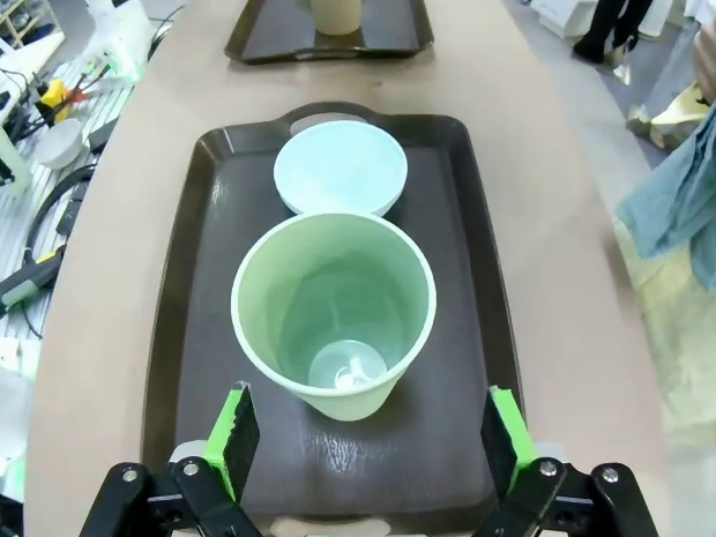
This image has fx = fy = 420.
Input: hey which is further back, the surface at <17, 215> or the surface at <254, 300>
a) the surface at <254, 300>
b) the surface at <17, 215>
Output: b
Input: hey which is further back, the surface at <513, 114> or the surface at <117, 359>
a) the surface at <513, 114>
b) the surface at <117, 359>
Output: a
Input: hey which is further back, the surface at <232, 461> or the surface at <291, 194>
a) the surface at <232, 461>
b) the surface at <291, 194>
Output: b
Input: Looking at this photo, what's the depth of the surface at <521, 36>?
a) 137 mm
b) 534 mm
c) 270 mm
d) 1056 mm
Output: b
